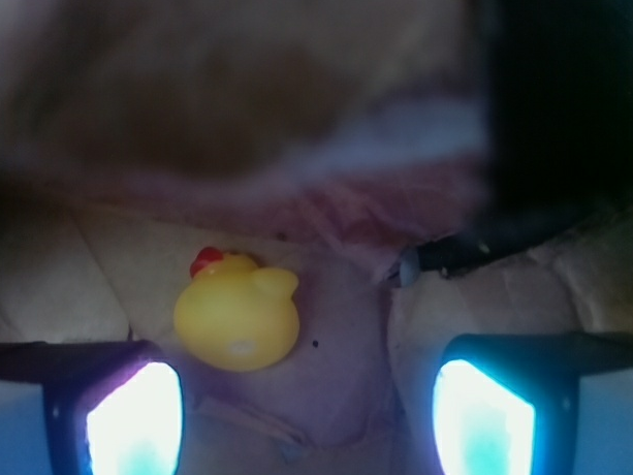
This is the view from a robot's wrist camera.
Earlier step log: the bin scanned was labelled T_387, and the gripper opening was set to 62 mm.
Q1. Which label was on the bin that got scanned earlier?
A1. T_387

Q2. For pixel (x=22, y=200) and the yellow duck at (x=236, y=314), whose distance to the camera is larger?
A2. Pixel (x=22, y=200) is further.

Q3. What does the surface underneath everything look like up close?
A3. It looks creased and wrinkled, with fold lines running across it.

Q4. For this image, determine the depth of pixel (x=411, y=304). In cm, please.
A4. It's roughly 9.7 cm from the lens.

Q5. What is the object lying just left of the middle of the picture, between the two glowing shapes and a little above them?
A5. A yellow toy duck

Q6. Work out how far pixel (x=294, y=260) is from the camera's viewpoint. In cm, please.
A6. Depth: 11.1 cm.

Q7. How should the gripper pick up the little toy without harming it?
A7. Close the jaws gently around its rounded body, since it may be soft and could squash or slip.

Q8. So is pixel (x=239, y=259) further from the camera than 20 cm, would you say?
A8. No

